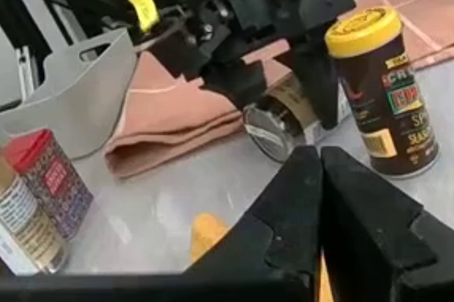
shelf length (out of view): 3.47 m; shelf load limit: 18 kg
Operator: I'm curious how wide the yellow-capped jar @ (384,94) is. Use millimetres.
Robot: Approx. 46 mm
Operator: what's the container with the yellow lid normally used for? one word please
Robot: seasoning
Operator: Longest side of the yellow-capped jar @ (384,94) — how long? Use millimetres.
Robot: Approx. 118 mm
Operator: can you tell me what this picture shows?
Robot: black robot grippers are working over a light grey surface with several seasoning containers, a folded pinkish cloth and a grey bin-like object around them.
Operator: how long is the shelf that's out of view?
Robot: 3.47 m
